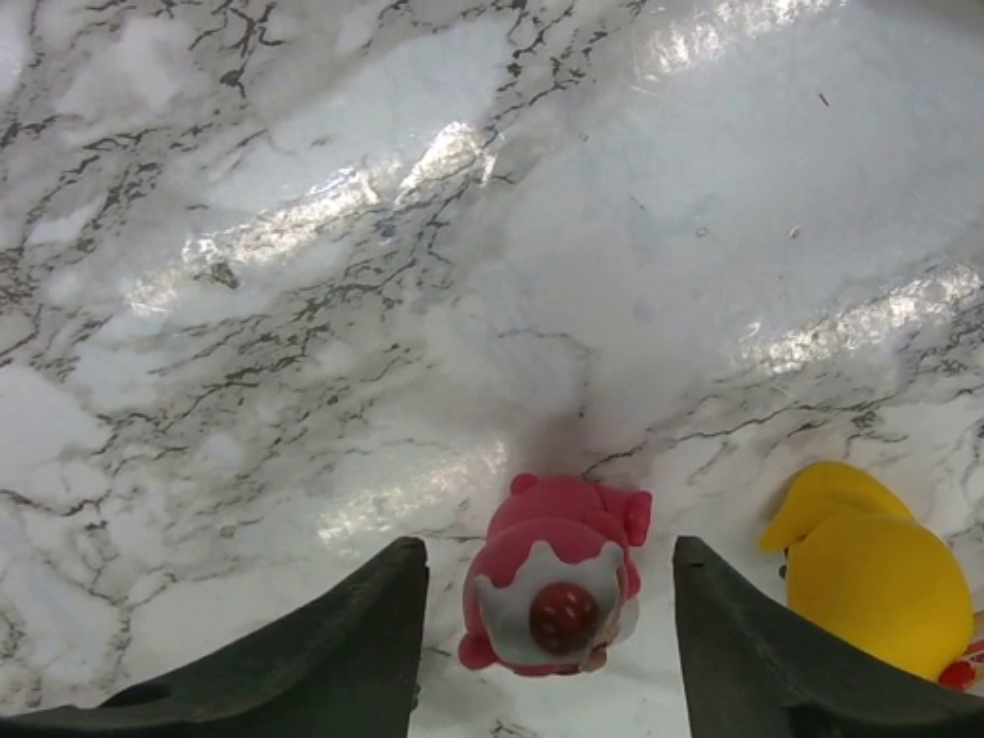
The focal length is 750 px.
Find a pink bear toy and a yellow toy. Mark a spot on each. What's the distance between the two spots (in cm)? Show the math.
Pink bear toy: at (550, 583), depth ≈ 14.2 cm
Yellow toy: at (871, 577), depth ≈ 15.0 cm
Offset across the image ≈ 6.4 cm
Depth offset = 15.0 - 14.2 = 0.8 cm
Straight-line distance = sqrt(offset across the image^2 + depth offset^2) = sqrt(6.4^2 + 0.8^2) = 6.4 cm
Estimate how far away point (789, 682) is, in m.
0.077
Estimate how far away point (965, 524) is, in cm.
19.4
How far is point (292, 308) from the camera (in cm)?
17.9
